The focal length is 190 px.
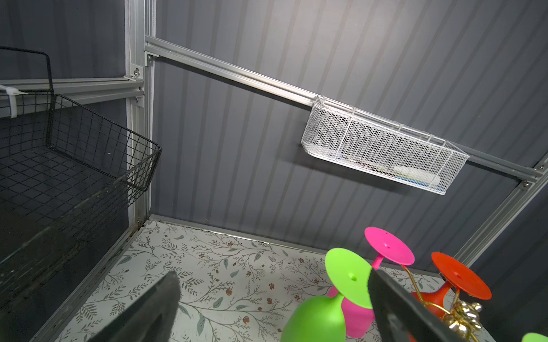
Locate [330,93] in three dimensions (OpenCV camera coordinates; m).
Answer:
(0.152, -0.195, 0.516)

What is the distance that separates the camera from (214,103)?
0.52m

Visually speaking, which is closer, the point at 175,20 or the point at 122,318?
the point at 122,318

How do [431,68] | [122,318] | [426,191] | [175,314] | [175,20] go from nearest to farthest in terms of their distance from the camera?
[122,318] → [175,314] → [175,20] → [431,68] → [426,191]

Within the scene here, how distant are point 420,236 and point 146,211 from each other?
985 mm

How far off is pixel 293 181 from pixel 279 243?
21.8 centimetres

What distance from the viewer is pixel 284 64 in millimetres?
486

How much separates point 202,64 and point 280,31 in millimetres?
201

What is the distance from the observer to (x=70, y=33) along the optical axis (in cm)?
30.4

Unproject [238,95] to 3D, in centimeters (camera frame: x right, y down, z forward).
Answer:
(-9.4, -18.6, 51.3)

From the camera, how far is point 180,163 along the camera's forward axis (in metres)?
0.59

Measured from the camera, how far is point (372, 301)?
0.09 meters

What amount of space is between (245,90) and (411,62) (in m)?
0.43

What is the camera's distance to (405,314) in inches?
2.73

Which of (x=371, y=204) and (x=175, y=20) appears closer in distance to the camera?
(x=175, y=20)

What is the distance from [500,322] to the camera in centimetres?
63.8

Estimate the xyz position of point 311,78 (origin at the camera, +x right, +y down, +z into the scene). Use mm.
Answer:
(98, -224, 500)

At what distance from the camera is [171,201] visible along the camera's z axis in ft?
2.10

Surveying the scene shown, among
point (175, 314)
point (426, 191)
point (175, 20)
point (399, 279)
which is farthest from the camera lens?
point (399, 279)

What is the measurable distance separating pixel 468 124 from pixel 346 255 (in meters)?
0.60

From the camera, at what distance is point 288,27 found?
455 millimetres

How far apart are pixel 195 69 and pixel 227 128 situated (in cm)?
15.5
